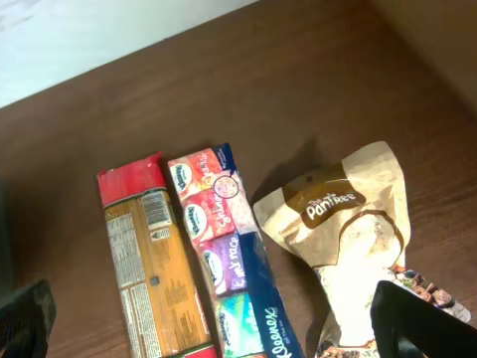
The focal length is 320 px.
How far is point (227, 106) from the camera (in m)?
0.460
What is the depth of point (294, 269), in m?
0.356
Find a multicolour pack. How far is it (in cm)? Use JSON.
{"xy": [252, 322], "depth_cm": 28.3}
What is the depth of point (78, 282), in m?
0.391
